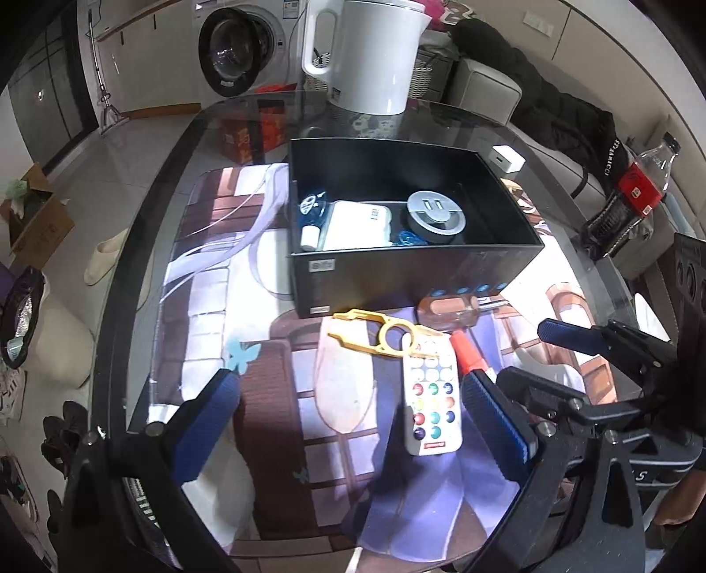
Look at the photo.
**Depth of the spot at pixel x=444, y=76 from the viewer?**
approx. 0.866 m

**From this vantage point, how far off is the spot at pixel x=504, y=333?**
approx. 0.203 m

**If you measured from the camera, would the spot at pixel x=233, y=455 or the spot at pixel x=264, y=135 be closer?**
the spot at pixel x=233, y=455

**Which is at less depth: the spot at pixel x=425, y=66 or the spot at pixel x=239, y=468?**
the spot at pixel x=239, y=468

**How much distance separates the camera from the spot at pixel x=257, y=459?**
approx. 0.138 m

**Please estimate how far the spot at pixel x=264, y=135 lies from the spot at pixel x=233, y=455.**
approx. 0.378 m

